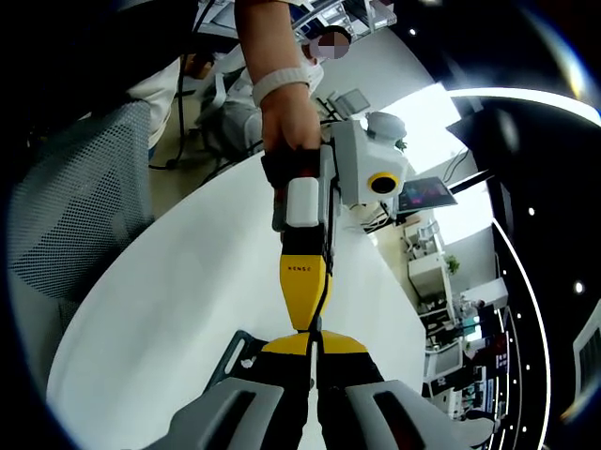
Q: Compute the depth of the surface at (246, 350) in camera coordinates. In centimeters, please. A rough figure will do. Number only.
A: 24
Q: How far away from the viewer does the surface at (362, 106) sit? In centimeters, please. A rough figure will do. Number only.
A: 295
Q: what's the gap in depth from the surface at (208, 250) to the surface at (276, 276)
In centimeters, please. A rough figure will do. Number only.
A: 8
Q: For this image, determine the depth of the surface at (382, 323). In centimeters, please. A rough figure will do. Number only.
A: 57
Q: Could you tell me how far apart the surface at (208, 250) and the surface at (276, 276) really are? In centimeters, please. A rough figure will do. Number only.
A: 13
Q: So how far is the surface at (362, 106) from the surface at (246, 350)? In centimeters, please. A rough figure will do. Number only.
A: 388
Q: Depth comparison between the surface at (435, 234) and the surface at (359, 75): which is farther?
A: surface at (435, 234)
